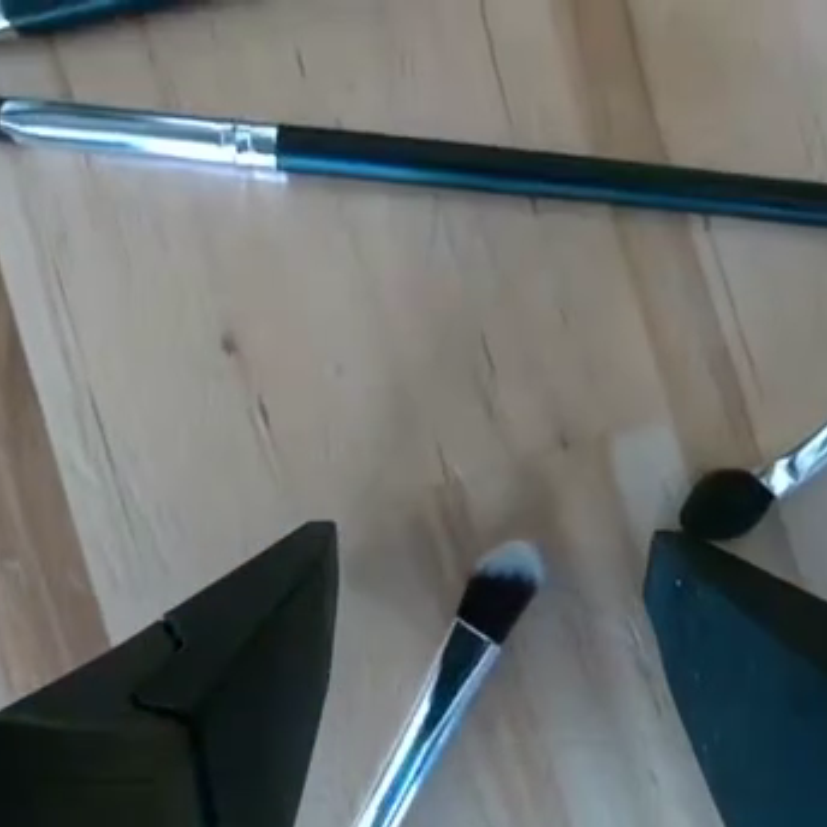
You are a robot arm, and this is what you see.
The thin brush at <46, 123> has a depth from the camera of 4.4 inches.
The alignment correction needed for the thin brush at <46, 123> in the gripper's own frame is 2.6 inches left and 2.4 inches up.
